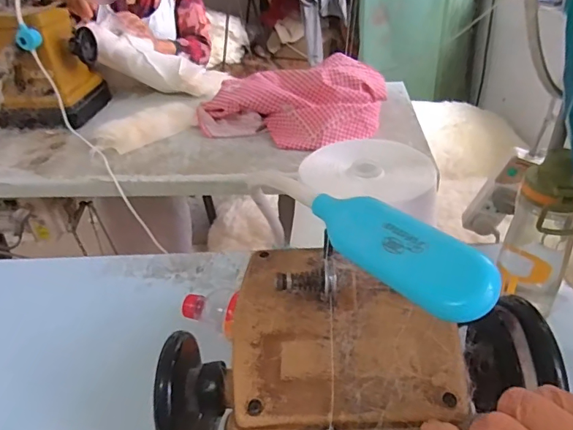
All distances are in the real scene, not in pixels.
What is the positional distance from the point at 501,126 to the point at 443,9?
641 mm

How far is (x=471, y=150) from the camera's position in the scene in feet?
5.44

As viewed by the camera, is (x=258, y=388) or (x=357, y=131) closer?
(x=258, y=388)

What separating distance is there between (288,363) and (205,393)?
0.09 m

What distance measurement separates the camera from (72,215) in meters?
1.09

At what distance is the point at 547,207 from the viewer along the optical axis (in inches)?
18.17

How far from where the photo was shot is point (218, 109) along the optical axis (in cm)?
103.7

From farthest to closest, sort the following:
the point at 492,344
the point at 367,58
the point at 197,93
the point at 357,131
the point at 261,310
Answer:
the point at 367,58 → the point at 197,93 → the point at 357,131 → the point at 492,344 → the point at 261,310

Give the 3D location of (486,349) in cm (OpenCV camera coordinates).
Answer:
(14.4, 9.7, 32.1)

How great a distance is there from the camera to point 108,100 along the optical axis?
125.7 cm

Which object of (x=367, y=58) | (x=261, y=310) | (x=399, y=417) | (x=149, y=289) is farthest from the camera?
(x=367, y=58)

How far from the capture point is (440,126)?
1759 mm

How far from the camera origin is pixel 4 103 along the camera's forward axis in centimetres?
104.8

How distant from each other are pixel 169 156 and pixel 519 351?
31.58 inches

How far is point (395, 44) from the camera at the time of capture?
2.21m

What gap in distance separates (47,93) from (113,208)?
0.31 metres

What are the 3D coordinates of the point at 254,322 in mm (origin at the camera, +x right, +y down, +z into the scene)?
(-19, 67, 280)

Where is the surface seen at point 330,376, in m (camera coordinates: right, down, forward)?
(0.025, 0.092, 0.255)

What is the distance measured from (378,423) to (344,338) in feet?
0.16

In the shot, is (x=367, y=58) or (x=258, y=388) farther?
(x=367, y=58)

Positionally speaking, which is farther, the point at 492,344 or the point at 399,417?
the point at 492,344

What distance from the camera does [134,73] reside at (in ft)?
3.96

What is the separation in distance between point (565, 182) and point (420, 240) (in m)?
0.39
